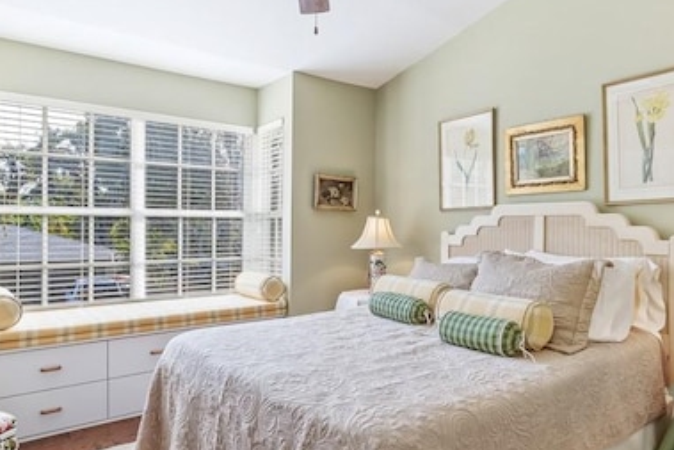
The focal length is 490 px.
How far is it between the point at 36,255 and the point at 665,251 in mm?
4110

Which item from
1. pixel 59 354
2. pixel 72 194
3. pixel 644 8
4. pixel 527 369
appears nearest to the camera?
pixel 527 369

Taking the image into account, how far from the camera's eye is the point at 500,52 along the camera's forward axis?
3.40 m

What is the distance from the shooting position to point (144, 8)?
307 centimetres

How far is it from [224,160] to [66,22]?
5.61 ft

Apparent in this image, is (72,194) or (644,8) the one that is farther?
(72,194)

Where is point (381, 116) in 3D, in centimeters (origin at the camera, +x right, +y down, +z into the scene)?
(42, -100, 446)

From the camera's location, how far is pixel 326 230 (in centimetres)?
424

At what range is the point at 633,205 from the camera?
2.73 metres

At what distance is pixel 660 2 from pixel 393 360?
95.0 inches

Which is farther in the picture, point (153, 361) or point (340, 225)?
point (340, 225)

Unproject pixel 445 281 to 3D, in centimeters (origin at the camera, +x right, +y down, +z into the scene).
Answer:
(64, 33, 284)

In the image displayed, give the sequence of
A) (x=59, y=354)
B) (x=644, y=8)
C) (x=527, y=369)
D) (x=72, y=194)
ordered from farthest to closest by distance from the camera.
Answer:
(x=72, y=194) → (x=59, y=354) → (x=644, y=8) → (x=527, y=369)

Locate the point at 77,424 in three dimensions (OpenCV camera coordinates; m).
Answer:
(-1.63, 1.26, 3.17)

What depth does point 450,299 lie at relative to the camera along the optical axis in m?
2.41

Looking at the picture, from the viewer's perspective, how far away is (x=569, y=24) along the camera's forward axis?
2.98 metres

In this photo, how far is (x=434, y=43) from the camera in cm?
381

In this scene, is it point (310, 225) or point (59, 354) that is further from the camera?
point (310, 225)

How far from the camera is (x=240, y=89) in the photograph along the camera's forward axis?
458 centimetres

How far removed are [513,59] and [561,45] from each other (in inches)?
13.8

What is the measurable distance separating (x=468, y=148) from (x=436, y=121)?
42 cm

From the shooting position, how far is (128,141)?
13.3 feet

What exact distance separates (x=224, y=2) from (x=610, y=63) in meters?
2.38
